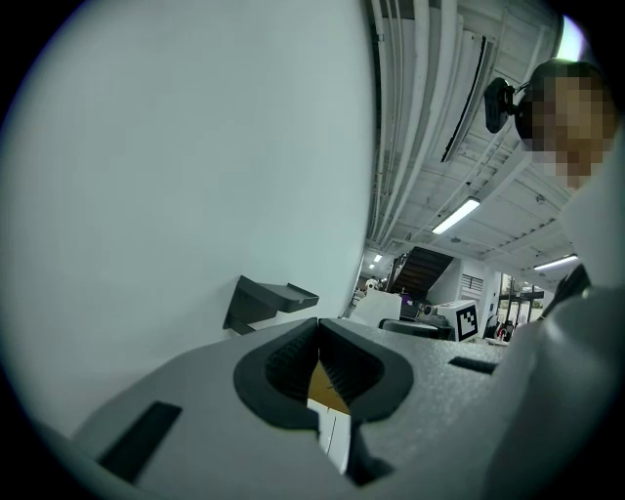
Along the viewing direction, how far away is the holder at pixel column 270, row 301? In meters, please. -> 0.193 meters
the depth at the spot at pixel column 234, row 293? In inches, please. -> 8.3 inches
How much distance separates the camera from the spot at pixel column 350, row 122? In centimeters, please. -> 47.4 centimeters
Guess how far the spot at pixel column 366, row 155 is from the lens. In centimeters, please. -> 97.8 centimeters
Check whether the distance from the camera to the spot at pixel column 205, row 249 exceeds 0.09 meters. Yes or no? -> yes
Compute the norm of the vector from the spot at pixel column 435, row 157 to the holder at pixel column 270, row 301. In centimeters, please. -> 197.4 centimeters
